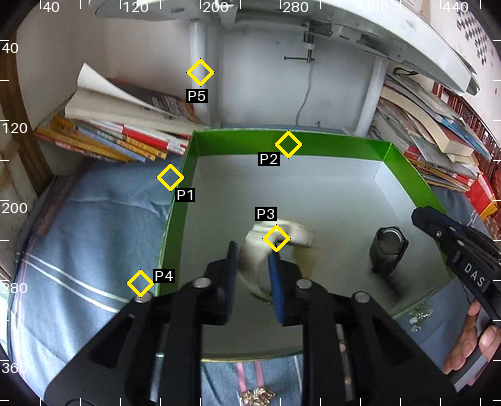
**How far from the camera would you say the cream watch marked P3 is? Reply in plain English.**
Around 0.114 metres.

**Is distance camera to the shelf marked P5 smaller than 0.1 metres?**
No.

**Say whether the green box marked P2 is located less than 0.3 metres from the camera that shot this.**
Yes.

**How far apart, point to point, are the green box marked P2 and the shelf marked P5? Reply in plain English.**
roughly 0.193 metres

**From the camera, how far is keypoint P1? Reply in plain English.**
That's 0.247 metres.

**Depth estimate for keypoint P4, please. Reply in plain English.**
Maybe 0.149 metres.

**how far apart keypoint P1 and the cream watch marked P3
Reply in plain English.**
Close to 0.190 metres.

